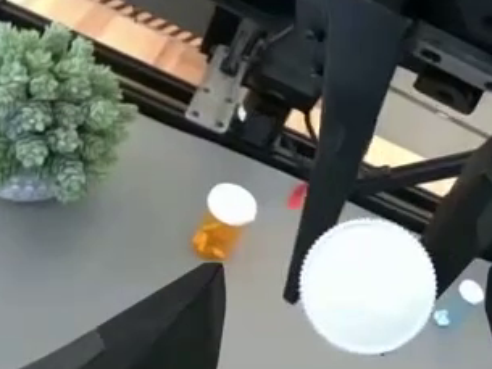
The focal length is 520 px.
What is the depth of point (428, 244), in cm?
14.3
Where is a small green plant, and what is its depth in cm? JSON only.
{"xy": [33, 115], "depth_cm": 36.2}
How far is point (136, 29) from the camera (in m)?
0.704
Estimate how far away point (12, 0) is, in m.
0.617
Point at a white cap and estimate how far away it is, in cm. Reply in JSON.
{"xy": [368, 273], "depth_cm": 9.9}
